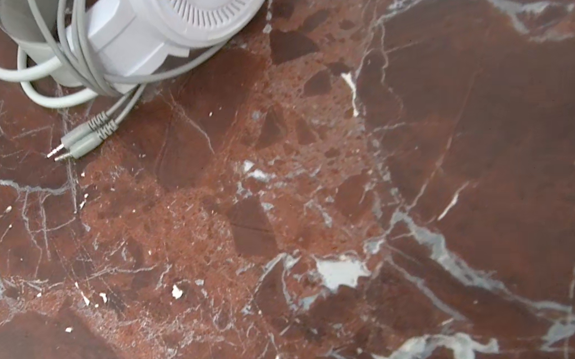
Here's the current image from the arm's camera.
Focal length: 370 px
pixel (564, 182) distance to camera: 7.2 in
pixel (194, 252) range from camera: 7.3 in
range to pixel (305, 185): 7.7 in
